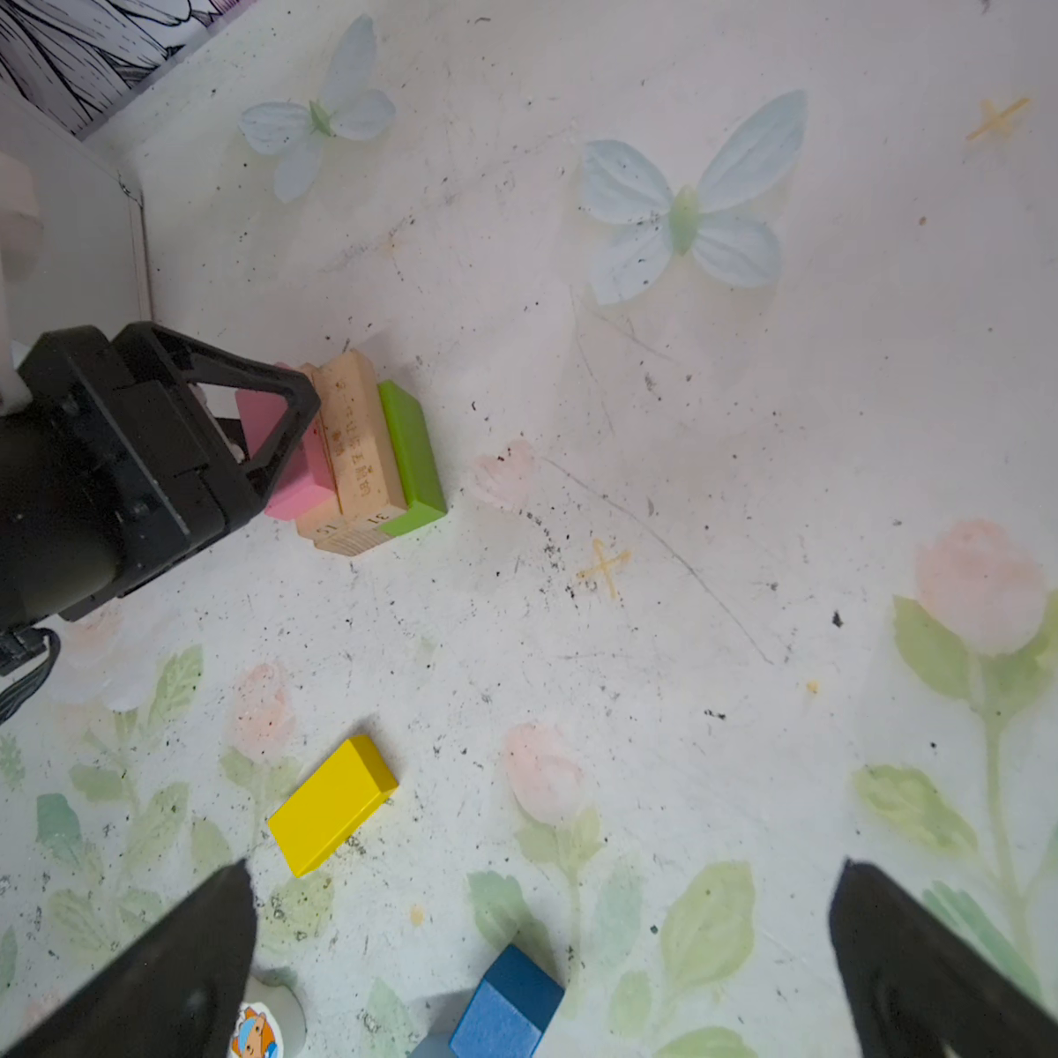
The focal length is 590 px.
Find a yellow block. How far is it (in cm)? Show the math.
Location: (352, 784)
Endpoints: (283, 852), (380, 755)
Span in pixels = sqrt((380 - 283)^2 + (852 - 755)^2) = 137 px
True span ≈ 6.3 cm
Distance from the camera = focal length * true span / span in pixels = 590 * 6.3 / 137 = 27.1 cm
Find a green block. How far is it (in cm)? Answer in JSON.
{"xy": [422, 490], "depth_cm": 27.7}
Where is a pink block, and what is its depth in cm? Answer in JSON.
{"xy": [305, 490], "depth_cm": 25.4}
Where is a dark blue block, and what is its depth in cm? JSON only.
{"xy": [517, 997], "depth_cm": 22.9}
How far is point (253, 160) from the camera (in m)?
0.373
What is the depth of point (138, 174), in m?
0.408
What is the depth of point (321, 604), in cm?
31.3
